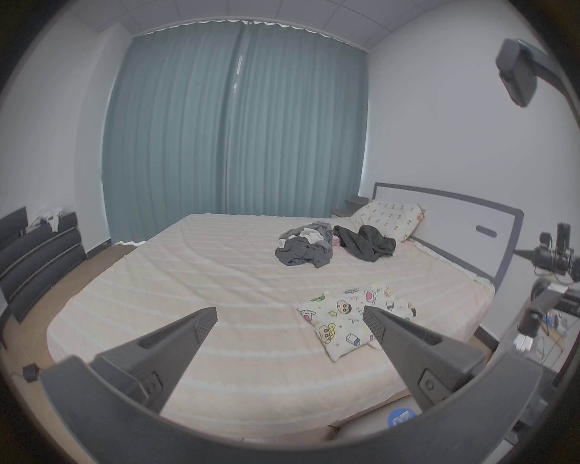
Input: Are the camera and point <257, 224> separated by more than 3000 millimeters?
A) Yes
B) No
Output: B) No
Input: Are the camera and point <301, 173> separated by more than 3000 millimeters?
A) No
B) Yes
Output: A) No
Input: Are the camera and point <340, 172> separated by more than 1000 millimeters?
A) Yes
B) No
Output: A) Yes
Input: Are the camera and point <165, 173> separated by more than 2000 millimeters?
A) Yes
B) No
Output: B) No
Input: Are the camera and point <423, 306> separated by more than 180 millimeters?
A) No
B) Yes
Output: B) Yes
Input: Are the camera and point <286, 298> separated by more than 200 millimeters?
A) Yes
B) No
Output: A) Yes
